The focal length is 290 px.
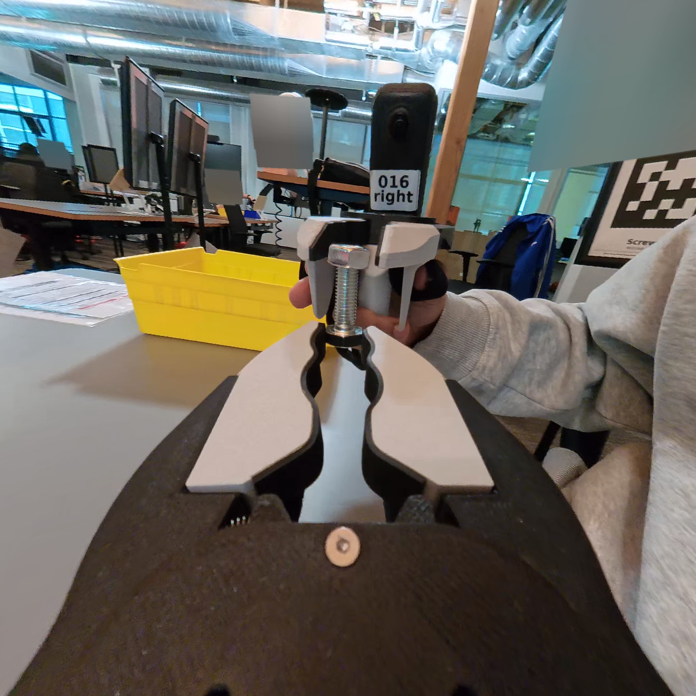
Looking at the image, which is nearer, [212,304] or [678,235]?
[678,235]

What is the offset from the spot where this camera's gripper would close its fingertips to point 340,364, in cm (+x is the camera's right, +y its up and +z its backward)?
(-0.9, -3.3, -27.4)

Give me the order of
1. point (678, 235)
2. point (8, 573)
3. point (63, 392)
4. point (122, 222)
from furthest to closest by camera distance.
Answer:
1. point (122, 222)
2. point (63, 392)
3. point (678, 235)
4. point (8, 573)

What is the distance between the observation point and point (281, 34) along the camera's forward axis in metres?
3.595

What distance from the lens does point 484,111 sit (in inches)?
176.31

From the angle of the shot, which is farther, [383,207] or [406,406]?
[383,207]

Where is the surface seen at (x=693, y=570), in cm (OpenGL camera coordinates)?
(18.4, -11.8, -15.5)

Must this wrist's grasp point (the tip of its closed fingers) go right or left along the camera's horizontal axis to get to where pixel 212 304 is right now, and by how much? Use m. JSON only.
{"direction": "left", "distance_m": 0.176}

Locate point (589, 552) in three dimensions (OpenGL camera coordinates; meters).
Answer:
(0.044, -0.037, -0.053)

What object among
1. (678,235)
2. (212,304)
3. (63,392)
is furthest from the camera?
(212,304)

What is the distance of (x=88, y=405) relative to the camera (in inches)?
10.70

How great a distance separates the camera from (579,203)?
418.6 cm

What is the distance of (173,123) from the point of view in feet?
3.558

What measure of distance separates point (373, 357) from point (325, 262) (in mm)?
86

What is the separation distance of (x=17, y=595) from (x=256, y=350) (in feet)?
0.992

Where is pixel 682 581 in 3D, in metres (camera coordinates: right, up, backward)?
(0.178, -0.124, -0.155)

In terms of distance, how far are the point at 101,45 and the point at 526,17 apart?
5753 mm

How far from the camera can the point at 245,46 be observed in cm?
407.4

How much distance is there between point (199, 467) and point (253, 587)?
31 mm

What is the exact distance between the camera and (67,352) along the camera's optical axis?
1.148 ft

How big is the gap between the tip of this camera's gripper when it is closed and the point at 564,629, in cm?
11.9

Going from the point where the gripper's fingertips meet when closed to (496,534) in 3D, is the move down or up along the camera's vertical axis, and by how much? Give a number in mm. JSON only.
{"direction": "down", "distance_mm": 45}

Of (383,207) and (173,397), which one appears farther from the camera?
(173,397)

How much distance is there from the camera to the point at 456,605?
0.143 feet

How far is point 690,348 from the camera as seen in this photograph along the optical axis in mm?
200

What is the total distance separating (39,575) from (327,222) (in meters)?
0.233

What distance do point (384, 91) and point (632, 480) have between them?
1.125 ft
